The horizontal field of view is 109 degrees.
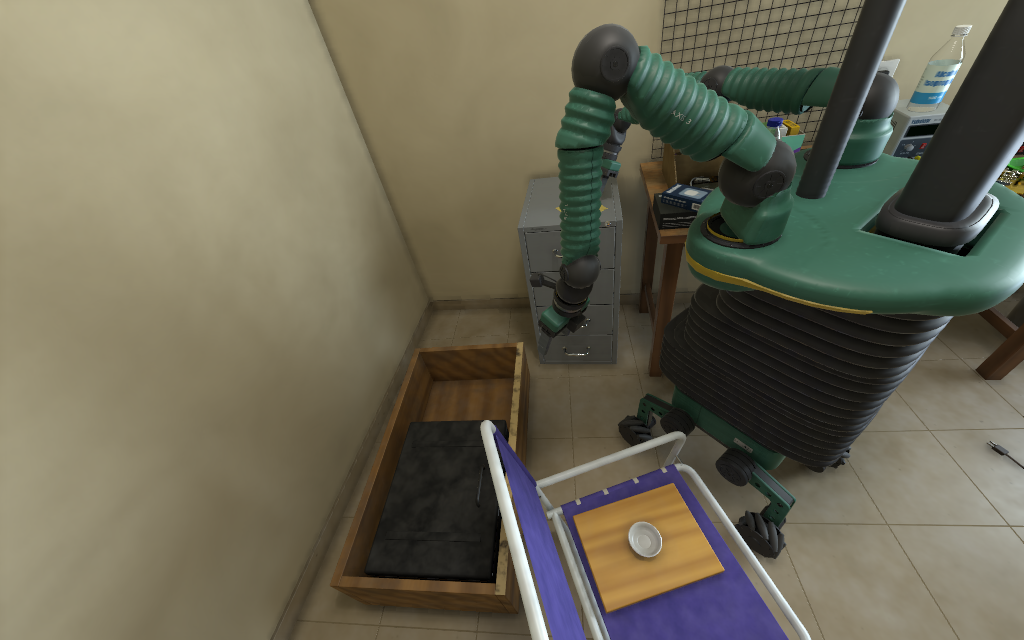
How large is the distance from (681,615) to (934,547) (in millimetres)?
853

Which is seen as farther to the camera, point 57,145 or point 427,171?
point 427,171

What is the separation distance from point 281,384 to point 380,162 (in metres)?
1.054

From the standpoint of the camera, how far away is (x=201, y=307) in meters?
0.926

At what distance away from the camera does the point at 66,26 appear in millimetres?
696

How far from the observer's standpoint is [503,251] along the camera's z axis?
6.250 feet

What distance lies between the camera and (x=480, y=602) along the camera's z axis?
3.379 feet

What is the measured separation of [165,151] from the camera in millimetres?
854

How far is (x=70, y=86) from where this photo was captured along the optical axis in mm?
700

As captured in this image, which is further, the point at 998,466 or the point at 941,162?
the point at 998,466

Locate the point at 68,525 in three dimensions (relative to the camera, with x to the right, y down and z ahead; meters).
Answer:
(-0.818, 0.379, 0.684)

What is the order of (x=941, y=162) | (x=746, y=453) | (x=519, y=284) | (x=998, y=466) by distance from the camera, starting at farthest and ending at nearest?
(x=519, y=284), (x=998, y=466), (x=746, y=453), (x=941, y=162)

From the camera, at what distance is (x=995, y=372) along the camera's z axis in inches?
53.72

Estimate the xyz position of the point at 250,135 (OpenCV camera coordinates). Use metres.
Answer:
(-0.755, -0.532, 1.071)

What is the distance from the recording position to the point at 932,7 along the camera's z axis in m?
1.104

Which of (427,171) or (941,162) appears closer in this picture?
(941,162)

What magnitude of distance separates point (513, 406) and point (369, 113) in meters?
1.326

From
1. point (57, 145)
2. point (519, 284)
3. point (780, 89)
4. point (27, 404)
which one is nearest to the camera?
point (27, 404)

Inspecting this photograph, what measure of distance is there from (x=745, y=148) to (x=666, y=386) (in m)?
1.220

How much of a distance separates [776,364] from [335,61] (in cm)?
177.5

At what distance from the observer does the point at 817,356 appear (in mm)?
727

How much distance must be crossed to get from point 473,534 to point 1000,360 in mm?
1955

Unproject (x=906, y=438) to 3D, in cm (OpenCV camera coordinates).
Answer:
(137.1, 41.2, 128.9)
